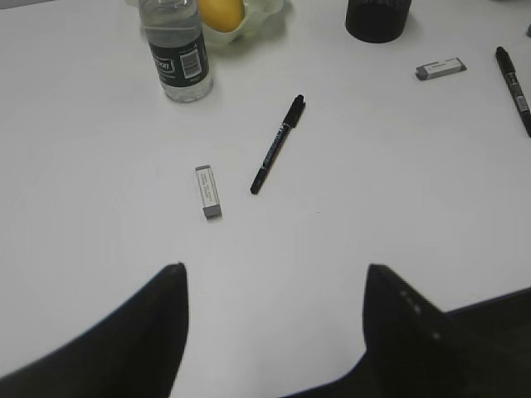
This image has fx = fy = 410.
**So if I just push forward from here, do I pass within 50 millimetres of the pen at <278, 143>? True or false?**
true

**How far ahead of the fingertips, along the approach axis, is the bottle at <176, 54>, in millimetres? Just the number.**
328

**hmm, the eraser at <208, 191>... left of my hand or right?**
left

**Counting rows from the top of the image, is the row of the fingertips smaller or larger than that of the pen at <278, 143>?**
larger

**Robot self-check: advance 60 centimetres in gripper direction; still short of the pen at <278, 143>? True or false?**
false

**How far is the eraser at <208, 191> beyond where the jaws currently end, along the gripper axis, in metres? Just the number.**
0.253

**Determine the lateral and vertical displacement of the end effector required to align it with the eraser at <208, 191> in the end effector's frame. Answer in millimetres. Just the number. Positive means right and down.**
(-60, 64)

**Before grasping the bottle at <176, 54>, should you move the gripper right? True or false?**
false

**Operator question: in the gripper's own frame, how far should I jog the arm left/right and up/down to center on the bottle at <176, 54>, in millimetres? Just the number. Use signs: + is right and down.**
(-97, -53)

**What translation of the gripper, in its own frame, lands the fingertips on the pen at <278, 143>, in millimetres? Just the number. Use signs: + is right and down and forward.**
(5, 32, 303)

